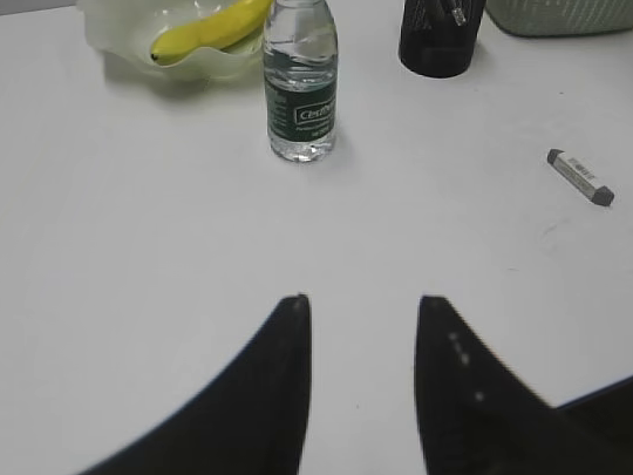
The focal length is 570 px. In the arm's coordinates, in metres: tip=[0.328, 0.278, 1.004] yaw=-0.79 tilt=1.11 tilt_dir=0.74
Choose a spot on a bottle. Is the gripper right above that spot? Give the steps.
Bottle: at (299, 27)
Spot straight below the gripper: below the picture
Offset right in the picture ≈ -0.031 m
Offset up in the picture ≈ 0.303 m
Picture right, in the arm's axes = (cos(yaw), sin(yaw)) = (cos(-0.79), sin(-0.79)) = (0.704, -0.710)
Picture up, in the arm's axes = (-sin(yaw), cos(yaw)) = (0.710, 0.704)
Move = offset right * picture right + offset up * picture up = -0.031 * (0.704, -0.710) + 0.303 * (0.710, 0.704) = (0.193, 0.235) m
New position = tip + move = (0.328, 0.278) + (0.193, 0.235) = (0.521, 0.513) m
Distance to move = sqrt(0.193^2 + 0.235^2) = 0.304 m
Lined up (within 0.02 m)? 0.304 >= 0.02, so no
